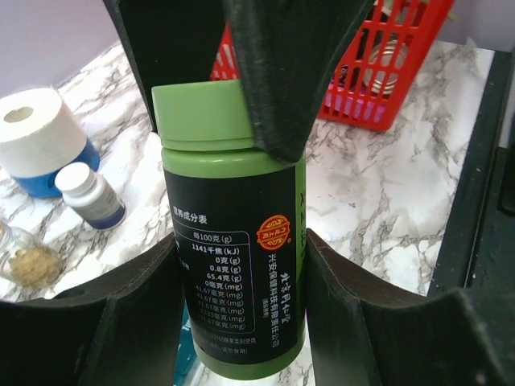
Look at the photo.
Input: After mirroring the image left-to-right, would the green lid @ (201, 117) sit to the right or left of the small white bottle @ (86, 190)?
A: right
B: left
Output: B
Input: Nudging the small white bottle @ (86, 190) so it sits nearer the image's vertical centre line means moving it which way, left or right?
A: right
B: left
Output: A
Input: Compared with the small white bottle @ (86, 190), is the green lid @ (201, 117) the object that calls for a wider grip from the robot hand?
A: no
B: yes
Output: A
